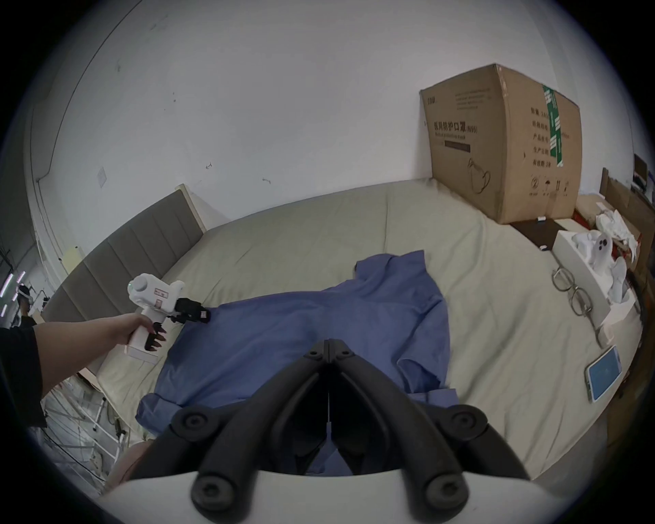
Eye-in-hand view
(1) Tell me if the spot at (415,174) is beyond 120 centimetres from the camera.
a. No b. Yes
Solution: a
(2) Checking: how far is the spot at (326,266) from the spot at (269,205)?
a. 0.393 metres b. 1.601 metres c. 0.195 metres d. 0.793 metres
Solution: d
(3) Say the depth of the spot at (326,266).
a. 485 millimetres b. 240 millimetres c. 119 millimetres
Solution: a
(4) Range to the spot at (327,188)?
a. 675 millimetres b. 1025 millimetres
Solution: b
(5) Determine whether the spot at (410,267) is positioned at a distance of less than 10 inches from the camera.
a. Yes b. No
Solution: b
